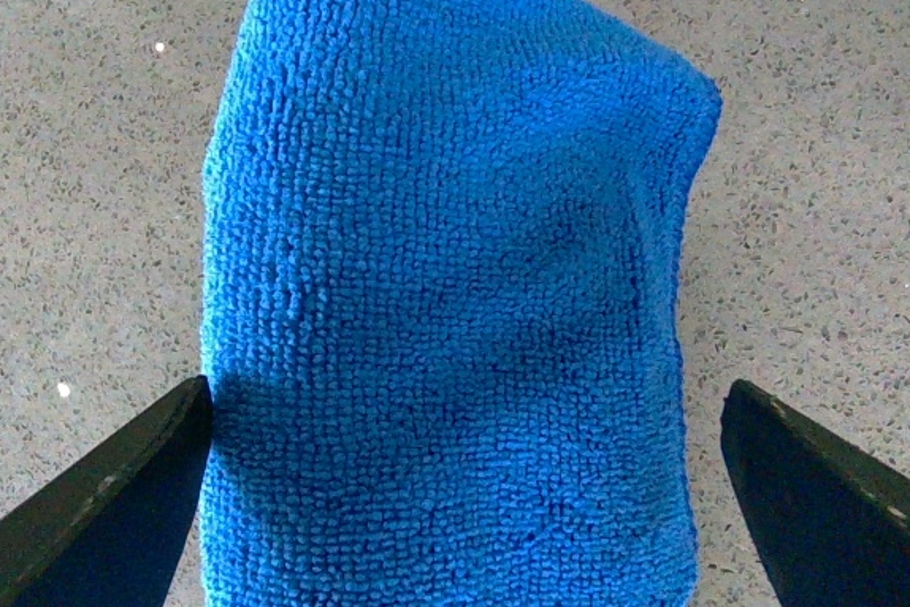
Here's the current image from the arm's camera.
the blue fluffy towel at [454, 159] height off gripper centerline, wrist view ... up: 3.0 centimetres
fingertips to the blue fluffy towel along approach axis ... 3.1 centimetres
